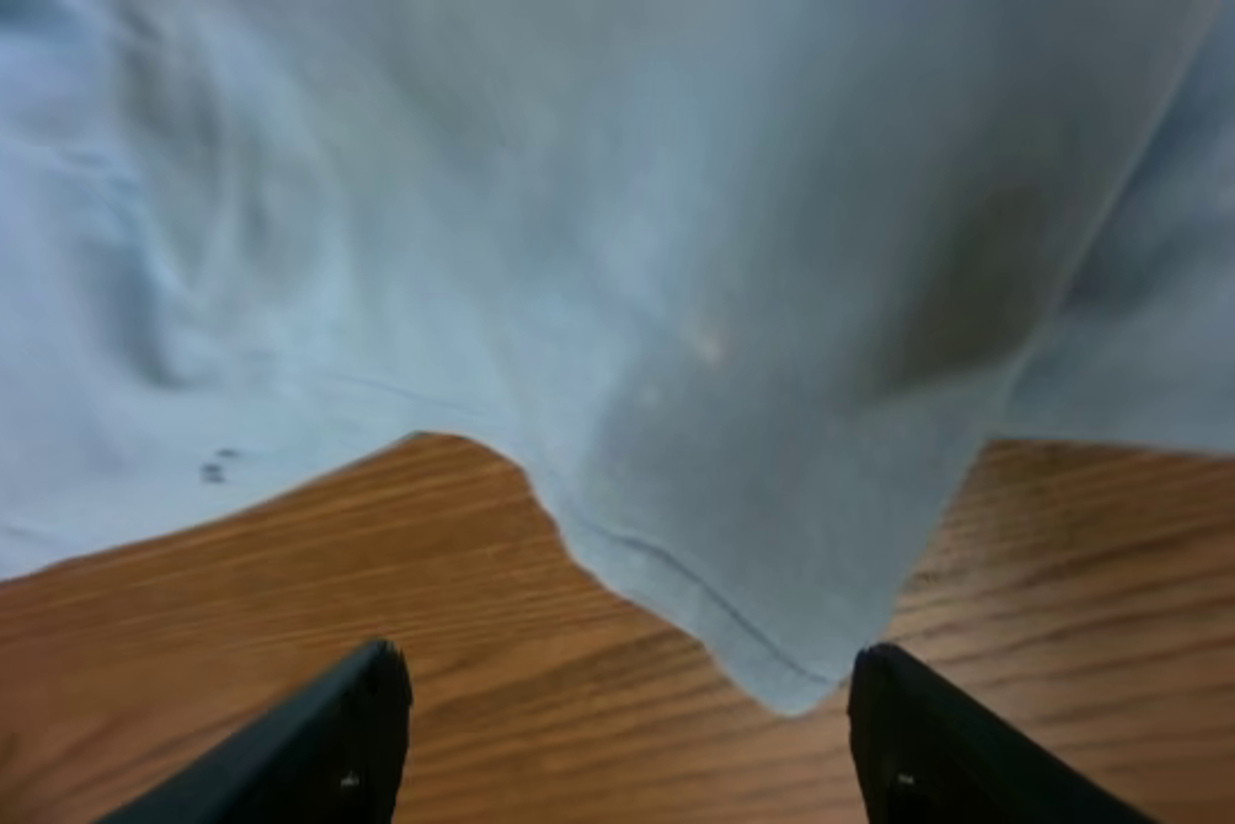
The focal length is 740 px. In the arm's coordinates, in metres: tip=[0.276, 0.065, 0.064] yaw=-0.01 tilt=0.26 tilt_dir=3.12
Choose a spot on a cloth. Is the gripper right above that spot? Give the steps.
Cloth: at (732, 250)
Spot straight below the gripper: (721, 425)
Offset right in the image ≈ 0.000 m
Offset up in the image ≈ 0.039 m
Image right, in the arm's axes = (cos(yaw), sin(yaw)) = (cos(-0.01), sin(-0.01)) = (1.000, -0.010)
Image up, in the arm's axes = (-sin(yaw), cos(yaw)) = (0.010, 1.000)
Move = offset right × image right + offset up × image up = 0.000 × (1.000, -0.010) + 0.039 × (0.010, 1.000) = (0.000, 0.039) m
Goal = tip + move = (0.276, 0.065) + (0.000, 0.039) = (0.276, 0.104) m
Length of the move = √(0.000² + 0.039²) = 0.039 m
Lined up (within 0.02 m)? 0.039 ≥ 0.02, so no
